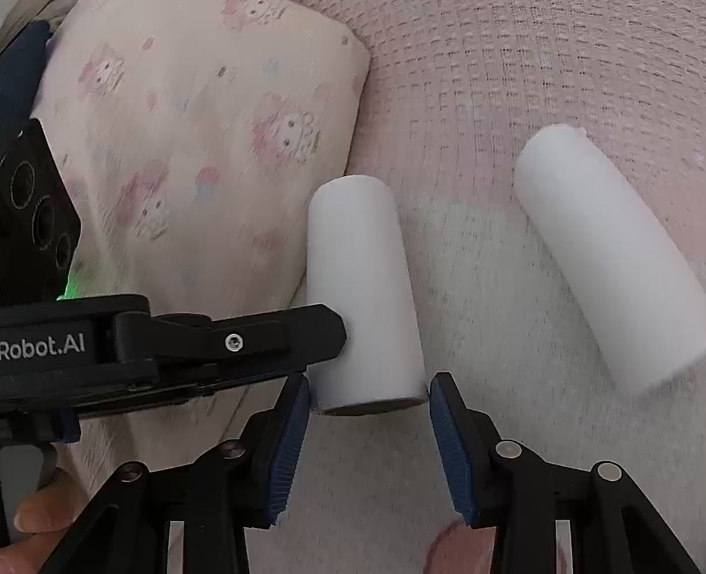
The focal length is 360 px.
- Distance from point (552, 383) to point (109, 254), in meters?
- Just about 0.212 meters.
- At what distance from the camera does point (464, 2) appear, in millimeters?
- 137 millimeters.
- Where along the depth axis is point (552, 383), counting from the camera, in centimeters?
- Depth: 10.9 centimeters.
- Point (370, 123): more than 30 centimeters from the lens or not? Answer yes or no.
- no
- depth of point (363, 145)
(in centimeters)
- About 20.9 centimeters.
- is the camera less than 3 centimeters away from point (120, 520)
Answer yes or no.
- no
